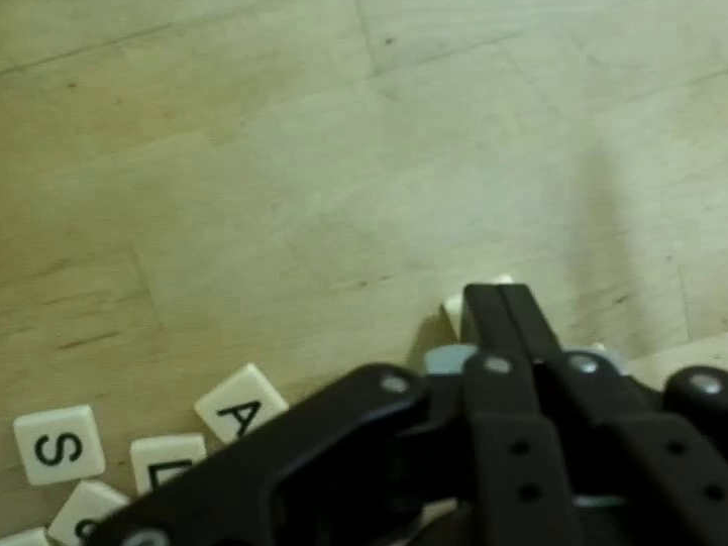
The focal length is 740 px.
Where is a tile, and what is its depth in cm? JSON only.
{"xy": [59, 444], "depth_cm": 18.6}
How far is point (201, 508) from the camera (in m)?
0.09
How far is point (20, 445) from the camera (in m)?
0.18
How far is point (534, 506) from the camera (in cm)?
8.5
